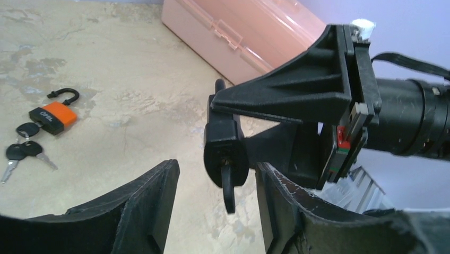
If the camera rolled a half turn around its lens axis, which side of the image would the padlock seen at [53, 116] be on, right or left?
Right.

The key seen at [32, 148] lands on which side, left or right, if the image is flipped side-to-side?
Right.

